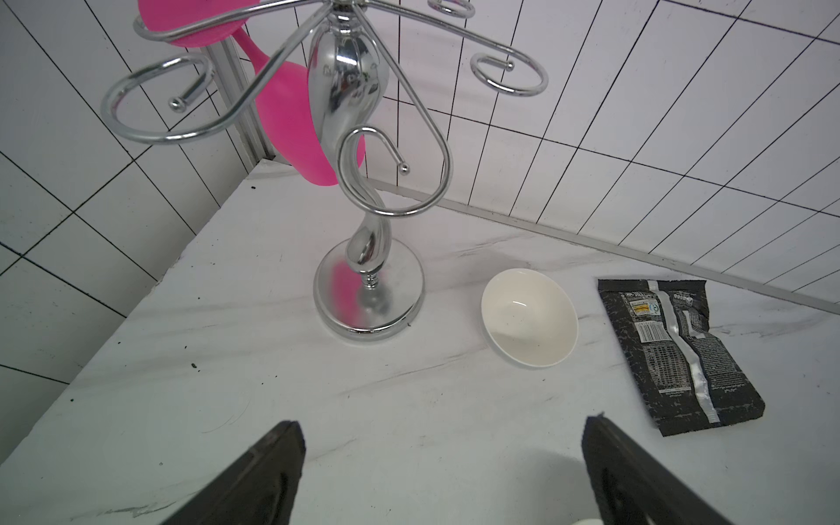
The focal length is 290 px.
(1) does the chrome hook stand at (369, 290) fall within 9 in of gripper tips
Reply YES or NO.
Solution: NO
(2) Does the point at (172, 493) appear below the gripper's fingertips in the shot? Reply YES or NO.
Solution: YES
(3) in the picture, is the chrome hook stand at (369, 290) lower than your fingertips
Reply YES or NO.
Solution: NO
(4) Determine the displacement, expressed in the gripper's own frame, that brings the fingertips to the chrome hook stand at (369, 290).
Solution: left: 3.4 in, down: 4.6 in, forward: 10.6 in
